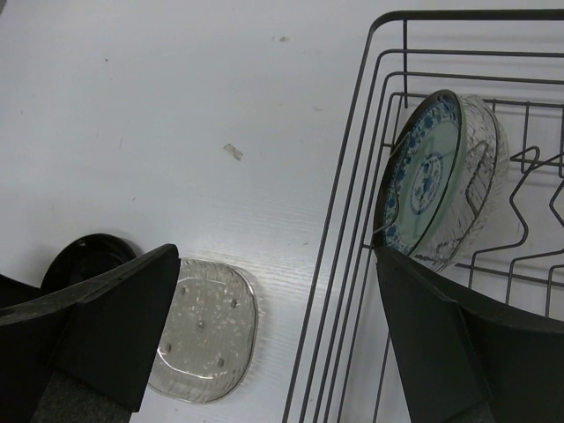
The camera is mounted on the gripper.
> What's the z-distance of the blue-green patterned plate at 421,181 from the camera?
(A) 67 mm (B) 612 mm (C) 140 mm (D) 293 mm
(D)
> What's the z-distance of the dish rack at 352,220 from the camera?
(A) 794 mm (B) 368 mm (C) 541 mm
(B)
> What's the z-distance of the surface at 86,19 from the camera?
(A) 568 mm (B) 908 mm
(A)
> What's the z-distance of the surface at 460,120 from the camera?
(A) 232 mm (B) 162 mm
(A)
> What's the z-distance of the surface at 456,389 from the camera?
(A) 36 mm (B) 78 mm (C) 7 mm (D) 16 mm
(B)
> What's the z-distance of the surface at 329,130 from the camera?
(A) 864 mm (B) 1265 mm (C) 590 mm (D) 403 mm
(D)
